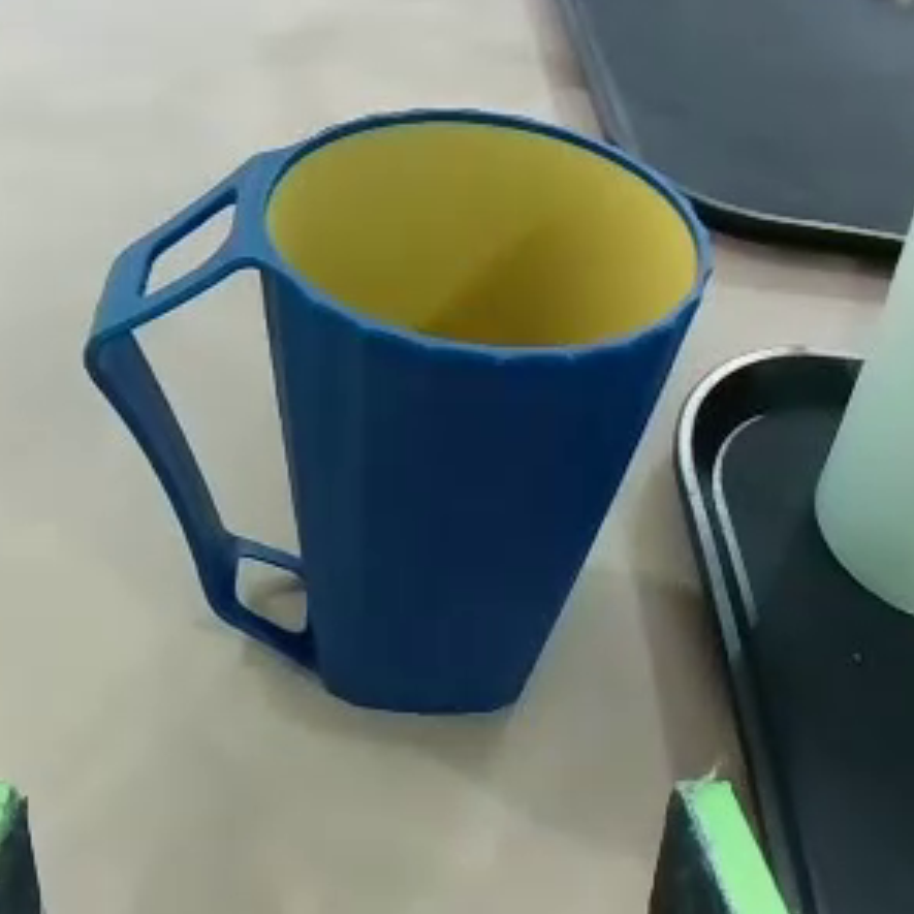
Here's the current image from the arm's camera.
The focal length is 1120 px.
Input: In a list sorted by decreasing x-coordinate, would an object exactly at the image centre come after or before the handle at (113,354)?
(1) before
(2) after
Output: (1) before
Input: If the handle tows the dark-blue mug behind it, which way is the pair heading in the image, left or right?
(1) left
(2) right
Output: (1) left
